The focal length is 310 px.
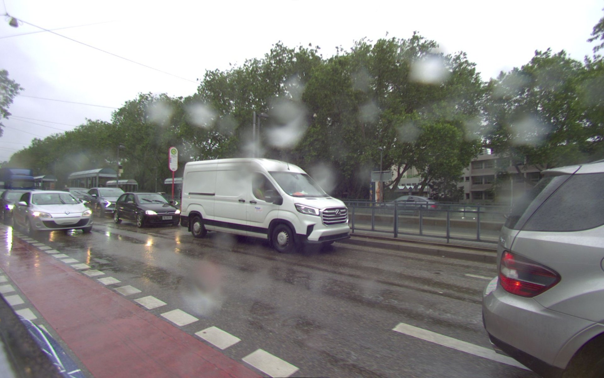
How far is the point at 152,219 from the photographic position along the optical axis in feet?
40.3

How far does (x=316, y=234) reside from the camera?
7.24 metres

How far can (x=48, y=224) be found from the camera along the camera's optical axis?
994cm

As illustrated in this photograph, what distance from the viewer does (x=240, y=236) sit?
27.5 ft

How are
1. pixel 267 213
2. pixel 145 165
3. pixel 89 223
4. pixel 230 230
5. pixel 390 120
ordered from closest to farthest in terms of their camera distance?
pixel 267 213 → pixel 230 230 → pixel 89 223 → pixel 390 120 → pixel 145 165

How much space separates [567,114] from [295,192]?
154 ft

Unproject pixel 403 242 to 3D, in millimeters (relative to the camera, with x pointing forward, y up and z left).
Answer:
(8591, -1440, -2895)

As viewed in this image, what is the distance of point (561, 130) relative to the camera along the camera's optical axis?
40.1m

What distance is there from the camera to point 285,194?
7611mm

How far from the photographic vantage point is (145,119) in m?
65.0

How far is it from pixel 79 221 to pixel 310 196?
26.8ft

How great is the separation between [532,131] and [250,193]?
45725 mm

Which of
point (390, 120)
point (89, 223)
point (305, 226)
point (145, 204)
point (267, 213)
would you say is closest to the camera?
point (305, 226)

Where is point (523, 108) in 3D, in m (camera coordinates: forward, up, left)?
(42.92, 10.53, -30.90)

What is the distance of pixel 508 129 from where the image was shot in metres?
42.4

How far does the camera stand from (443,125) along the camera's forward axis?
32.0m

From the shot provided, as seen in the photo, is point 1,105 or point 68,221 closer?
point 68,221

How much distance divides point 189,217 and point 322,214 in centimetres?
515

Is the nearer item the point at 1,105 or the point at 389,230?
the point at 389,230

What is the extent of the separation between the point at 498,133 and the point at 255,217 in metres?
44.9

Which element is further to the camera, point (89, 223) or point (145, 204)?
point (145, 204)

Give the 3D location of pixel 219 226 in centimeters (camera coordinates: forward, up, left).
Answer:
(917, -108, 229)

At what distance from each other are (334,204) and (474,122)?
33.3 metres
